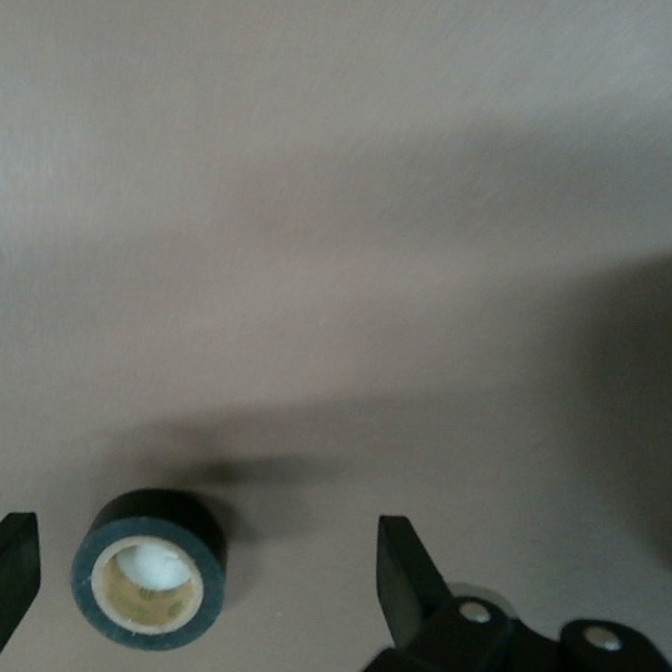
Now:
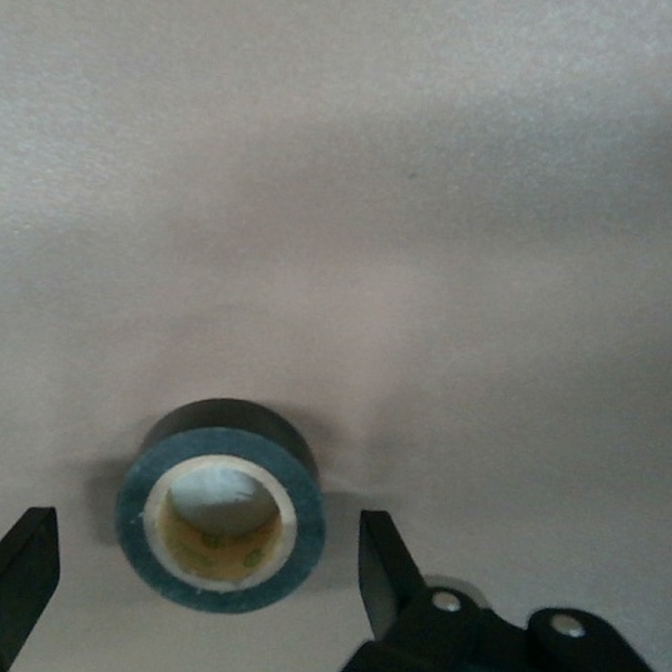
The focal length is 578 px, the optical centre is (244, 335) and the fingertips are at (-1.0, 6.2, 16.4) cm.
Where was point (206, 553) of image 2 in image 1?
[142, 604]
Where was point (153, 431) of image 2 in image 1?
[101, 514]
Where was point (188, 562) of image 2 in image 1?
[126, 611]
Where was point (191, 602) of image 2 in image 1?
[127, 642]
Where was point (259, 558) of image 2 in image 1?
[179, 608]
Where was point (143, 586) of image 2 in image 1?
[96, 627]
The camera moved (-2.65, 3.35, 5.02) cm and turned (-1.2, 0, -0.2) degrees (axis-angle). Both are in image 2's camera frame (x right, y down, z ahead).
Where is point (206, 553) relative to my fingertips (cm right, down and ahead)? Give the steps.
Same point in image 1: (142, 604)
Lens distortion: small
Without the rotation = (142, 604) rotated by (1.2, 0, 0.2) degrees = (142, 589)
Shift in x = 142 − 206 = -64 px
Pixels from centre = 142 − 244 = -102 px
Depth = (focal length × move right − pixels from centre × move ahead) ÷ shift = (578 × (-2.65) − (-102) × 5.02) ÷ (-64) = (-1531.7 − (-512.04)) ÷ (-64) = -1019.66 ÷ (-64) = 15.9 cm
Right of the camera = (x − centre x) × depth ÷ focal length = (206 − 244) × 15.9 ÷ 578 = -1.0 cm
Down from the camera = (y − centre y) × depth ÷ focal length = (553 − 335) × 15.9 ÷ 578 = 6.0 cm
From the fingertips = (right, down, depth) − fingertips = (-1.0, 6.0, 15.9) − (-1.0, 6.2, 16.4) = (0.0, -0.2, -0.5) cm
If I closed now, would that point be between the fingertips? yes
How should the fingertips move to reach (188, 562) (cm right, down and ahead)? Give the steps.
Same point in image 1: (126, 611)
Lens distortion: small
Without the rotation = (126, 611) rotated by (1.2, 0, 0.2) degrees = (126, 596)
Shift in x = 126 − 188 = -62 px
Pixels from centre = 126 − 244 = -118 px
Depth = (focal length × move right − pixels from centre × move ahead) ÷ shift = (578 × (-2.65) − (-118) × 5.02) ÷ (-62) = (-1531.7 − (-592.36)) ÷ (-62) = -939.34 ÷ (-62) = 15.2 cm
Right of the camera = (x − centre x) × depth ÷ focal length = (188 − 244) × 15.2 ÷ 578 = -1.5 cm
Down from the camera = (y − centre y) × depth ÷ focal length = (562 − 335) × 15.2 ÷ 578 = 6.0 cm
From the fingertips = (right, down, depth) − fingertips = (-1.5, 6.0, 15.2) − (-1.0, 6.2, 16.4) = (-0.5, -0.2, -1.2) cm
If I closed now, would that point be between the fingertips? yes
